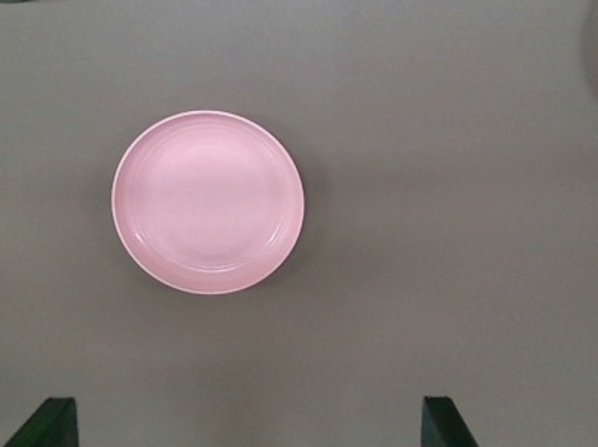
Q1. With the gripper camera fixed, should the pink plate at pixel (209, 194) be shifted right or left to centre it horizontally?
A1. Right.

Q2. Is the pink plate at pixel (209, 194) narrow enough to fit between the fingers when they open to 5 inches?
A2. No.

